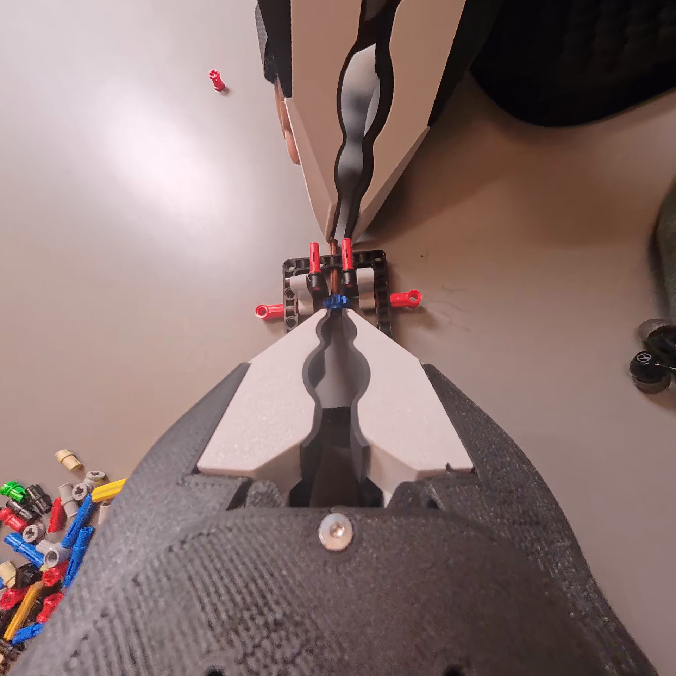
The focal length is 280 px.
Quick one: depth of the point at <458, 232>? 0.164 metres
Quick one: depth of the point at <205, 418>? 0.076 metres
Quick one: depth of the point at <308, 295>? 0.142 metres
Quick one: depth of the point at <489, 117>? 0.178 metres
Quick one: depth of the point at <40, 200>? 0.183 metres
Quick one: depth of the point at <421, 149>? 0.176 metres
